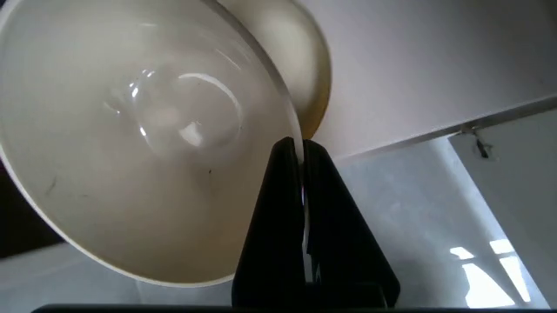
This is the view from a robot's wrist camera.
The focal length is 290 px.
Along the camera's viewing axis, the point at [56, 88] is 158 mm out.
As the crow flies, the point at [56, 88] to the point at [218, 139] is 94 mm.
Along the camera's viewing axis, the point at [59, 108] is 164 mm out.
